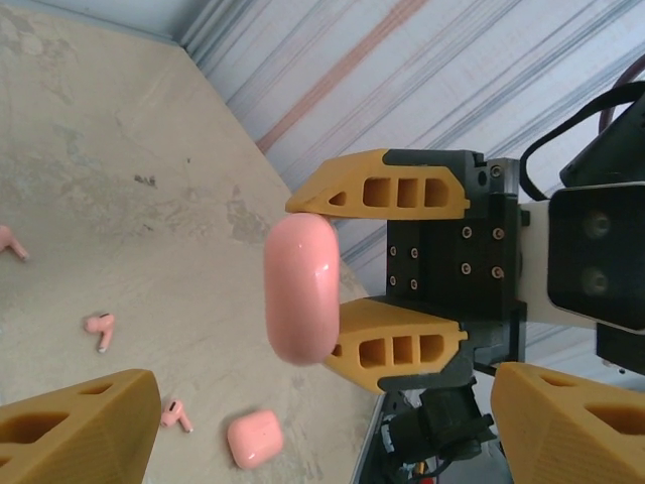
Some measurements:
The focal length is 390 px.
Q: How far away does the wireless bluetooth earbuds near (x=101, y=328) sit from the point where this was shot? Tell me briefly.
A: Somewhere near 329 mm.
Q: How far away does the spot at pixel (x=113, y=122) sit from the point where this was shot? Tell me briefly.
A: Somewhere near 494 mm.
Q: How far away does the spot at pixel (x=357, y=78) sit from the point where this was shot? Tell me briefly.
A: Somewhere near 738 mm.
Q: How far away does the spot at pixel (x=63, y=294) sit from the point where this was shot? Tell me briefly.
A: Somewhere near 328 mm.
